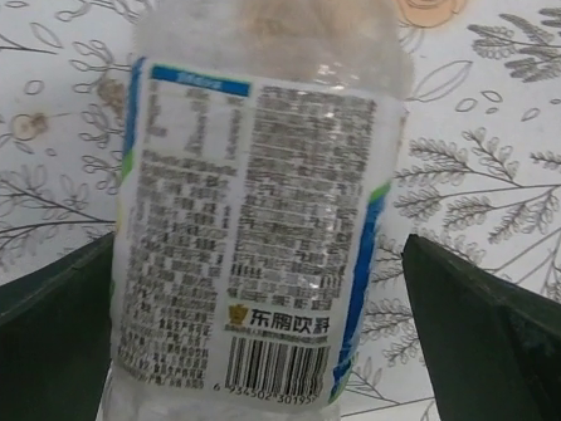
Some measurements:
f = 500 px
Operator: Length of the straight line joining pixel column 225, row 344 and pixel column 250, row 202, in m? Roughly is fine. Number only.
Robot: 0.03
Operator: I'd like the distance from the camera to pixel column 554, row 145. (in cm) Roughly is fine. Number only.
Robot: 16
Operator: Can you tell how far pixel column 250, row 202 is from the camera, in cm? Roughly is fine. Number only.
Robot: 10
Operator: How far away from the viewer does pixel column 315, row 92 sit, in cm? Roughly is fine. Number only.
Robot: 9
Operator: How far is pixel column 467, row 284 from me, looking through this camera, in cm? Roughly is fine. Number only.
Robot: 10
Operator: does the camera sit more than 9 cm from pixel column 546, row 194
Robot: Yep
